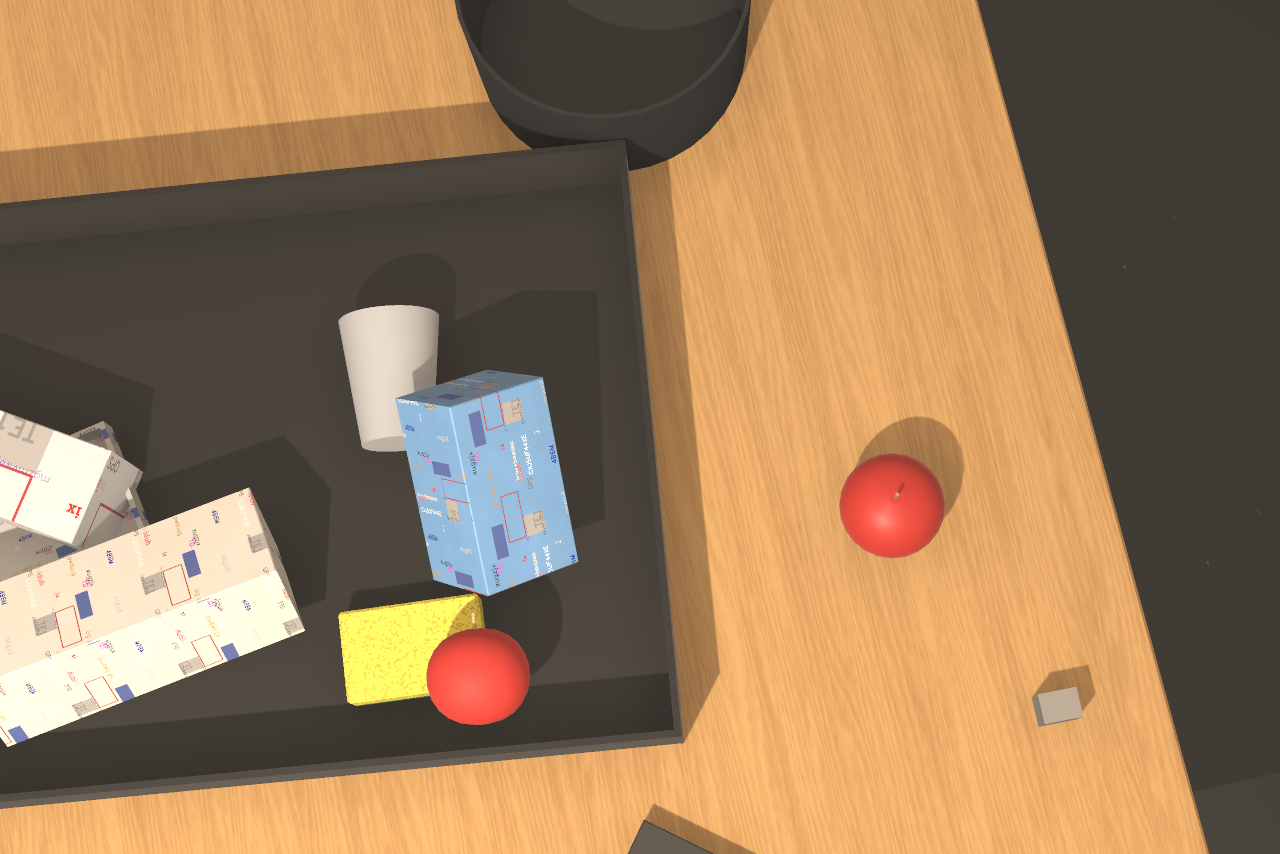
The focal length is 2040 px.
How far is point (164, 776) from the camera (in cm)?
136.7
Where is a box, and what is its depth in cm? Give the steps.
Location: (487, 480)
Opposite edges: (466, 376), (511, 586)
Apparent size = sqrt((511 - 466)**2 + (586 - 376)**2) = 215 px
Physical size ~ 14.0 cm
Depth = focal length * physical size / apparent size = 2040 * 14.0 / 215 = 132.8 cm
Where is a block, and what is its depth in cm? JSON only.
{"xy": [1057, 706], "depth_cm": 133.0}
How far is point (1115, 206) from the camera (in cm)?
240.7
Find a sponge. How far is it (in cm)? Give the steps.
Location: (399, 645)
Opposite edges: (408, 603), (421, 697)
Apparent size = sqrt((421 - 408)**2 + (697 - 603)**2) = 95 px
Physical size ~ 6.3 cm
Depth = focal length * physical size / apparent size = 2040 * 6.3 / 95 = 135.3 cm
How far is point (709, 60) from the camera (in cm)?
145.8
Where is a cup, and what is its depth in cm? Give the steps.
Location: (388, 366)
Opposite edges: (388, 305), (388, 451)
Apparent size = 451 - 305 = 146 px
Physical size ~ 9.8 cm
Depth = focal length * physical size / apparent size = 2040 * 9.8 / 146 = 136.9 cm
